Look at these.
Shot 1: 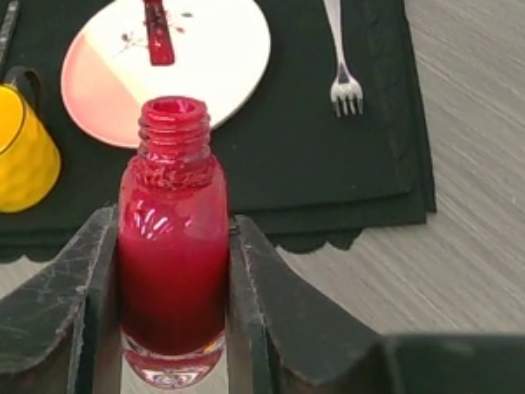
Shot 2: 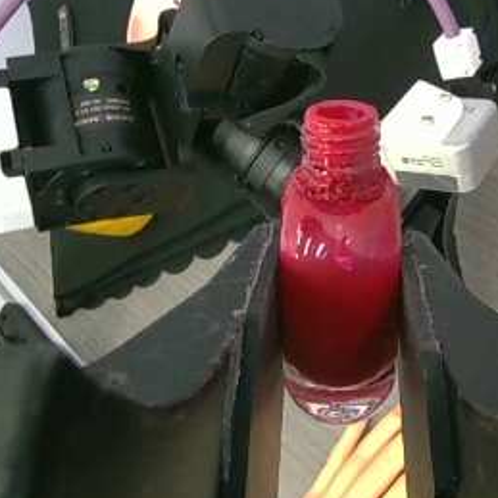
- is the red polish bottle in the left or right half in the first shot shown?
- left
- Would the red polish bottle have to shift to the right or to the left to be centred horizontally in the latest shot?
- left
